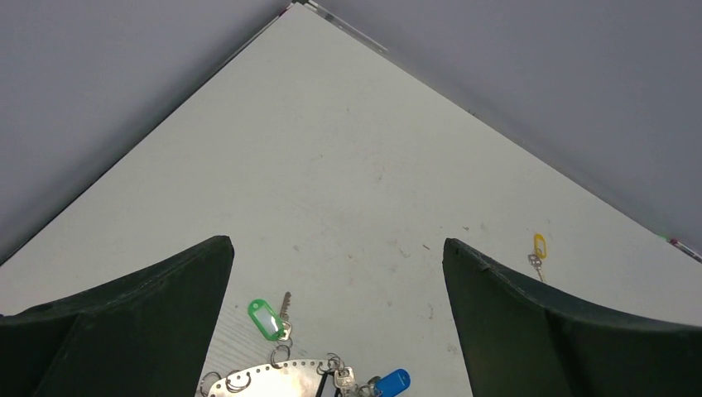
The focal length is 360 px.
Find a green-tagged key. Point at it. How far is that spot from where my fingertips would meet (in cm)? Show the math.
Where the fingertips would meet: pixel (336, 243), depth: about 14.9 cm
Green-tagged key: pixel (266, 320), depth: about 38.7 cm
Forward = object depth - fingertip depth = 38.7 - 14.9 = 23.8 cm
Right of the fingertips: about -8.4 cm
Down from the fingertips: about 11.0 cm
Distance = sqrt(forward^2 + right^2 + down^2) = sqrt(23.8^2 + (-8.4)^2 + 11.0^2) = 27.5 cm
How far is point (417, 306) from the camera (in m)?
0.467
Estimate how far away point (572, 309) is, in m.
0.076
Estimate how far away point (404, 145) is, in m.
0.608
